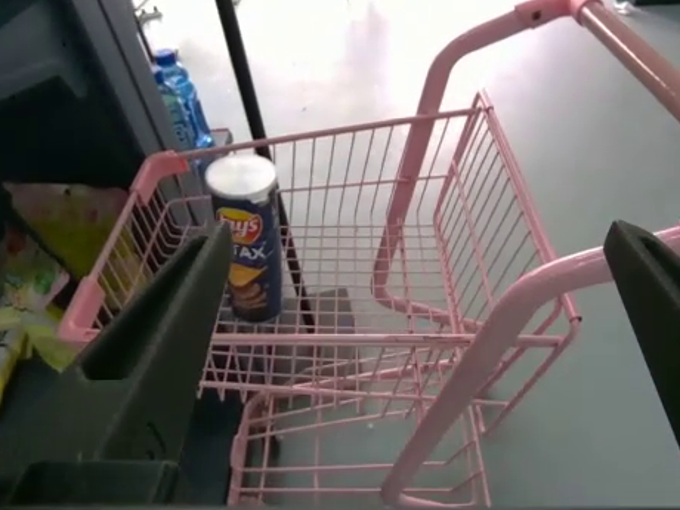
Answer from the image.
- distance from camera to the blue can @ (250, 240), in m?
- around 0.476 m
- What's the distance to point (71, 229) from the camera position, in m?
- around 0.658 m
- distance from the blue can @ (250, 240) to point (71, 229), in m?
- around 0.318 m
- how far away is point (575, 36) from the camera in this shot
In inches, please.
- around 87.1 in
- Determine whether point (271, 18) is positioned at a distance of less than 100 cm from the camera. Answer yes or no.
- no
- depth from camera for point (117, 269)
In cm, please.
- around 62.0 cm
